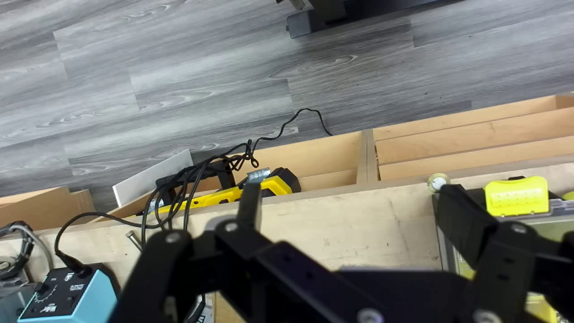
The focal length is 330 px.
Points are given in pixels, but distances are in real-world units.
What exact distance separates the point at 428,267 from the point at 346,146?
29.92 inches

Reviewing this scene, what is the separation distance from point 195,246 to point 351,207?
0.35m

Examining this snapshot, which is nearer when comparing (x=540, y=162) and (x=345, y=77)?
(x=540, y=162)

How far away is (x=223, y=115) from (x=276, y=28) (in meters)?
0.42

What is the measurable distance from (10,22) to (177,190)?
65.79 inches

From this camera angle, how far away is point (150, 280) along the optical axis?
0.09m

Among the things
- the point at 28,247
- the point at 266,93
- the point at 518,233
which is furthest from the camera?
the point at 266,93

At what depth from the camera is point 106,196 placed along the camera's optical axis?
1693 mm

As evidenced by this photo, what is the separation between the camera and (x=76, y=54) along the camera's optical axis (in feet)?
5.06

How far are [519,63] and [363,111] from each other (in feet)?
1.83

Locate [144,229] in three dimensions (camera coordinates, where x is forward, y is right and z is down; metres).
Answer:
(0.506, -0.223, 0.103)

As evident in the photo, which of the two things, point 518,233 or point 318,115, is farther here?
point 318,115

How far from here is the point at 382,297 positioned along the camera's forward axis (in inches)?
3.33

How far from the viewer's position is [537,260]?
10.3cm

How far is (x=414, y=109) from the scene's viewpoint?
1.26 metres

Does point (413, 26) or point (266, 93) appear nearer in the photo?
point (413, 26)

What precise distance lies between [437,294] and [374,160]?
0.66 m

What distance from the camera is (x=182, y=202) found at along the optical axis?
21.15 inches

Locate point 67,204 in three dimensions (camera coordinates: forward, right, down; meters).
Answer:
(1.379, -0.926, 0.177)

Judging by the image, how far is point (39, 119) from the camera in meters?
1.68

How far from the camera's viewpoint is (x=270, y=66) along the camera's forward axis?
1339 mm

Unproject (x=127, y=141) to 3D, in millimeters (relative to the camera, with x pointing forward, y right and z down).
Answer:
(1579, -778, -99)

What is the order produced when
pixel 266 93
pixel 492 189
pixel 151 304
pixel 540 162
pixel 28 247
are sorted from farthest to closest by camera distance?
pixel 266 93 → pixel 28 247 → pixel 540 162 → pixel 492 189 → pixel 151 304
